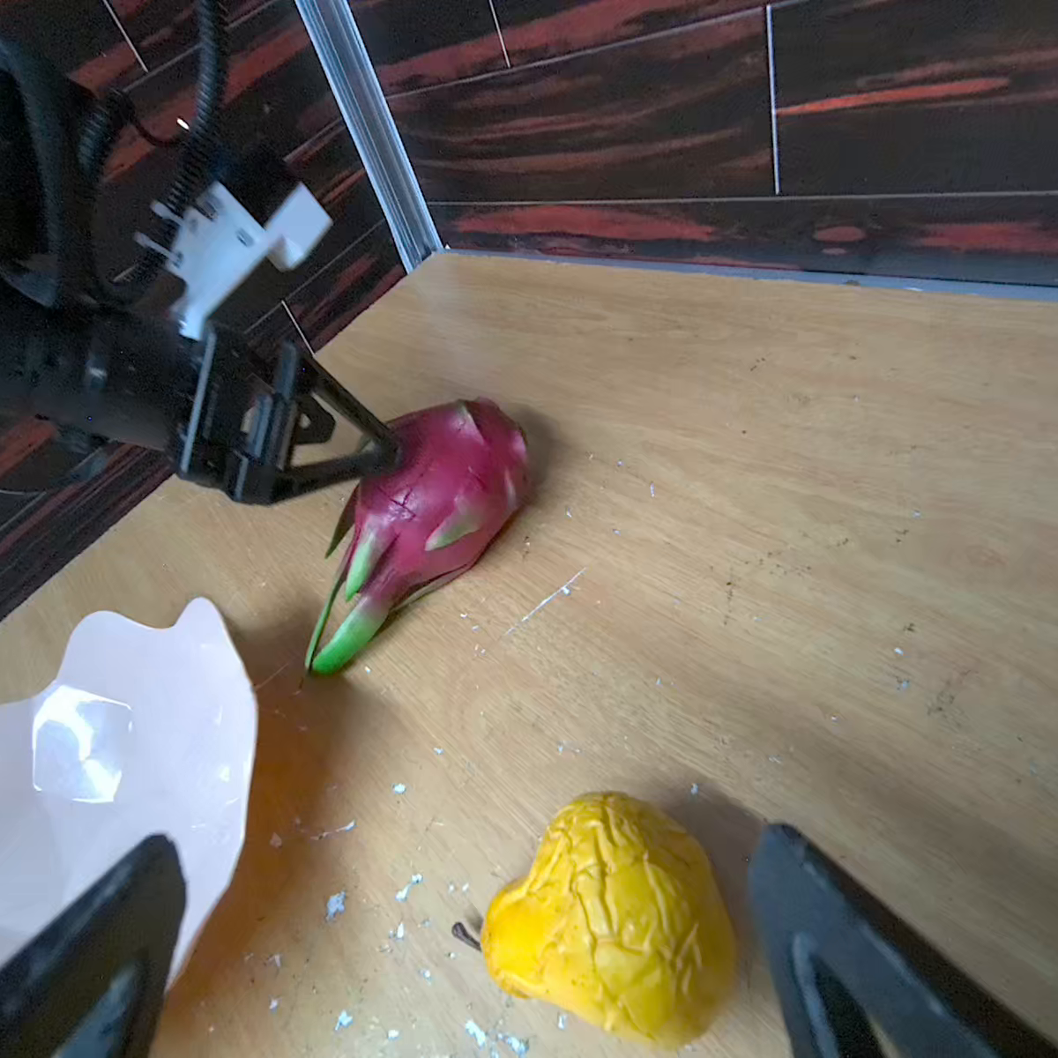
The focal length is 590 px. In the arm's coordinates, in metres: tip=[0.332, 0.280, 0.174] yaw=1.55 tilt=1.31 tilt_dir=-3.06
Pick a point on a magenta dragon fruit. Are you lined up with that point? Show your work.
Magenta dragon fruit: pixel (423, 516)
Spot straight below the gripper: (613, 1018)
Gap right in the image ≈ -0.062 m
Gap up in the image ≈ 0.210 m
Image right, in the arm's axes = (cos(yaw), sin(yaw)) = (cos(1.55), sin(1.55)) = (0.021, 1.000)
Image up, in the arm's axes = (-sin(yaw), cos(yaw)) = (-1.000, 0.021)
Move = gap right × image right + gap up × image up = -0.062 × (0.021, 1.000) + 0.210 × (-1.000, 0.021) = (-0.211, -0.058) m
Target = tip + move = (0.332, 0.280) + (-0.211, -0.058) = (0.121, 0.222) m
Length of the move = √((-0.211)² + (-0.058)²) = 0.219 m
Lined up (within 0.02 m)? 0.219 ≥ 0.02, so no
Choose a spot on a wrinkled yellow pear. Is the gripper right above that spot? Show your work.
Wrinkled yellow pear: pixel (606, 938)
Spot straight below the gripper: (613, 1018)
Gap right in the image ≈ 0.003 m
Gap up in the image ≈ 0.016 m
Image right, in the arm's axes = (cos(yaw), sin(yaw)) = (cos(1.55), sin(1.55)) = (0.021, 1.000)
Image up, in the arm's axes = (-sin(yaw), cos(yaw)) = (-1.000, 0.021)
Move = gap right × image right + gap up × image up = 0.003 × (0.021, 1.000) + 0.016 × (-1.000, 0.021) = (-0.016, 0.003) m
Target = tip + move = (0.332, 0.280) + (-0.016, 0.003) = (0.316, 0.283) m
Length of the move = √((-0.016)² + 0.003²) = 0.016 m
Lined up (within 0.02 m)? 0.016 < 0.02, so yes
